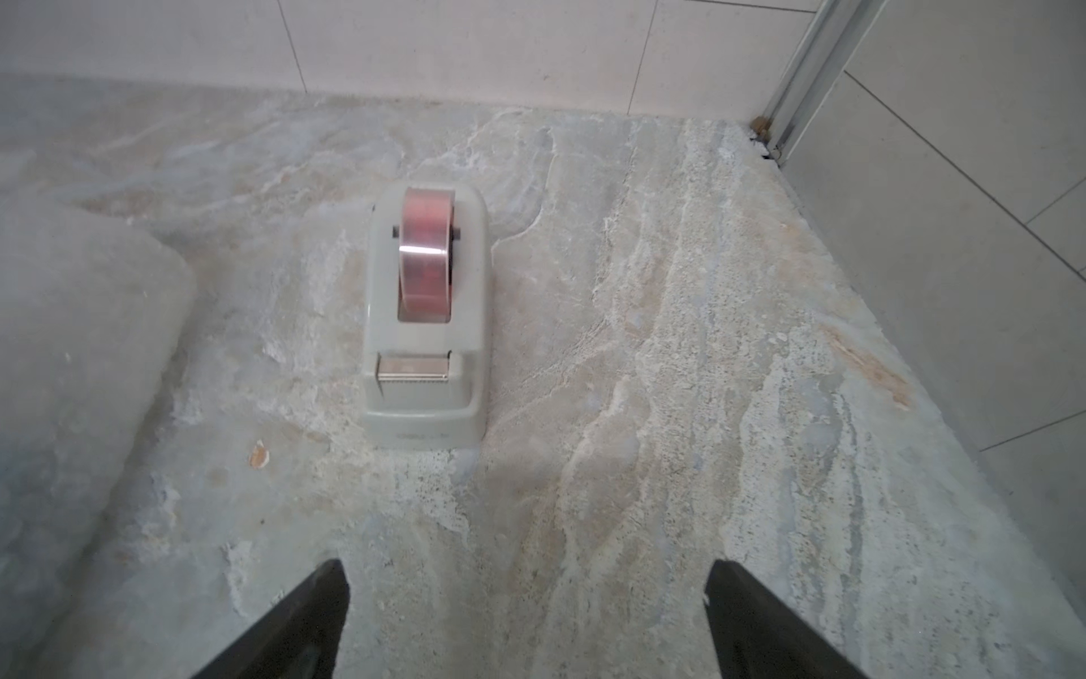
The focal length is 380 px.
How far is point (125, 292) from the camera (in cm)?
15.9
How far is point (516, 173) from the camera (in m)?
0.296
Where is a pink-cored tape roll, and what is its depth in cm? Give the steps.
Location: (427, 203)
Edges: (423, 322), (427, 189)
Span in pixels = √((427 - 423)² + (322 - 189)²) = 133 px
Physical span ≈ 5.5 cm
Depth = focal length · physical span / span in pixels = 380 · 5.5 / 133 = 15.7 cm
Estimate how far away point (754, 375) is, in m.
0.212
